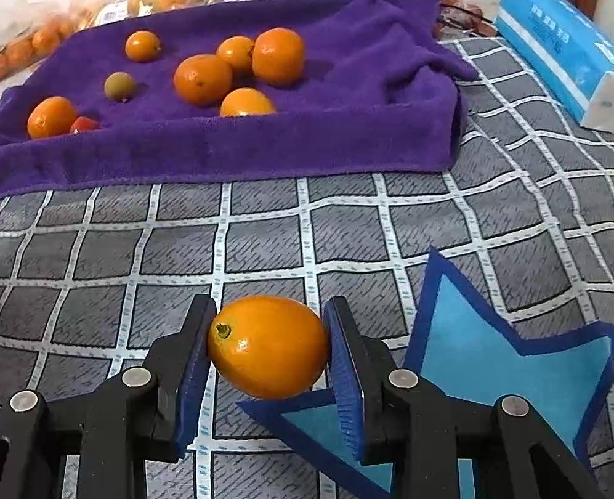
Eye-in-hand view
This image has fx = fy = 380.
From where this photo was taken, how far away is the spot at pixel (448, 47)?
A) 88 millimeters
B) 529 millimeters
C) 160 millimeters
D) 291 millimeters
D
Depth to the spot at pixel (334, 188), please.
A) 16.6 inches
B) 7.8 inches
B
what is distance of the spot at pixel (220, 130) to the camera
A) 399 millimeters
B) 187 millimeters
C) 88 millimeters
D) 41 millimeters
B
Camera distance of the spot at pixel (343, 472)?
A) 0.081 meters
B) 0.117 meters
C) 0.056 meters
B
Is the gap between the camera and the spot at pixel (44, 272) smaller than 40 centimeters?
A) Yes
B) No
A
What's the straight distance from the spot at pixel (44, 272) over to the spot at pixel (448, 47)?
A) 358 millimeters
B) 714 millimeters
A
